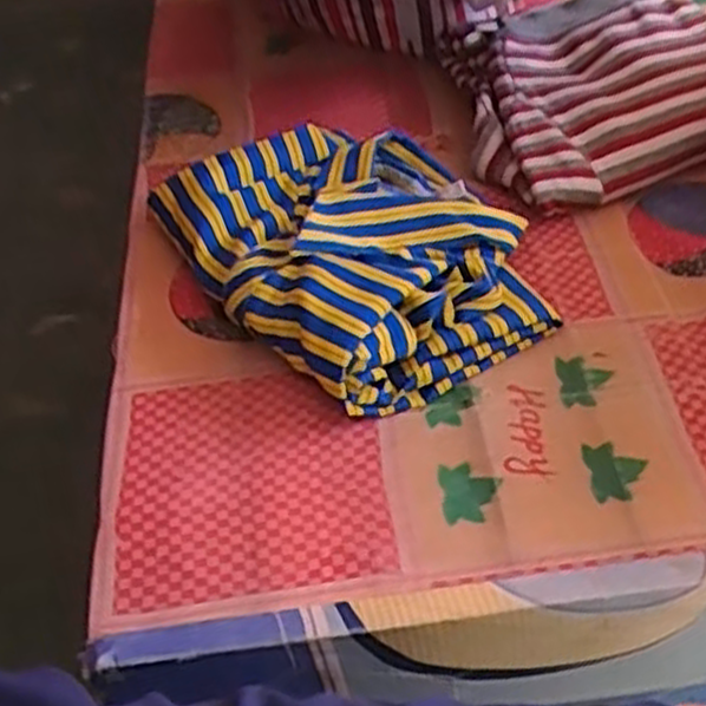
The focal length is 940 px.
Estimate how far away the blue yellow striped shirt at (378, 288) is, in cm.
61.2
